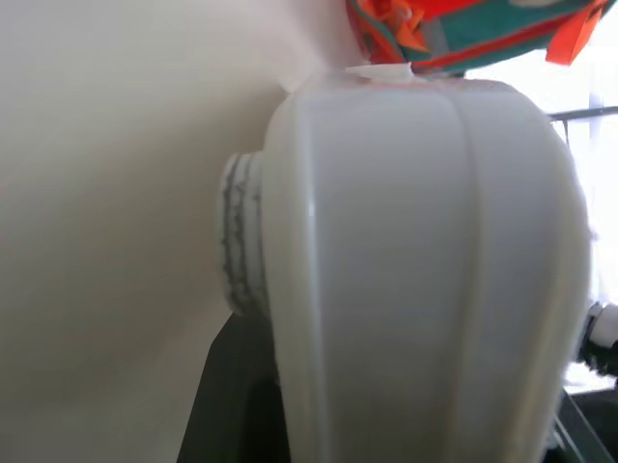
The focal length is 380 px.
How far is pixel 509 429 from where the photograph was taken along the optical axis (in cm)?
5.5

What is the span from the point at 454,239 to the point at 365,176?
0.013 metres

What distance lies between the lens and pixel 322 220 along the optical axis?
4.8 centimetres

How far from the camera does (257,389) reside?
2.40 inches

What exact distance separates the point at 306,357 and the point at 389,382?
0.47 inches

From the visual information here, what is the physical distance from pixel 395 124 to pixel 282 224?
0.019 metres

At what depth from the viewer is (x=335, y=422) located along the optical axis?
0.054 metres

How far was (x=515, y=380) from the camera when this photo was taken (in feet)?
0.171

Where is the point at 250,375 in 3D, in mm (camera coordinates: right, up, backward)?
(-9, -23, -62)

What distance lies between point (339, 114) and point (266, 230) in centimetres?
1.9

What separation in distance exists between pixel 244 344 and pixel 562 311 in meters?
0.049

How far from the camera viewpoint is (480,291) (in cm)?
4.9

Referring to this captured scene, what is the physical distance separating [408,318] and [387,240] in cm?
1.1

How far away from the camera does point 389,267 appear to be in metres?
0.048

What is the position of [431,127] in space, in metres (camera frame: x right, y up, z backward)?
(0.015, 0.013, -0.046)

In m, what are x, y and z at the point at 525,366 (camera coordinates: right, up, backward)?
(0.030, -0.018, -0.051)

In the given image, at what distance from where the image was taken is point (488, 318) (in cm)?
4.9

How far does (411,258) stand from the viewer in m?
0.047
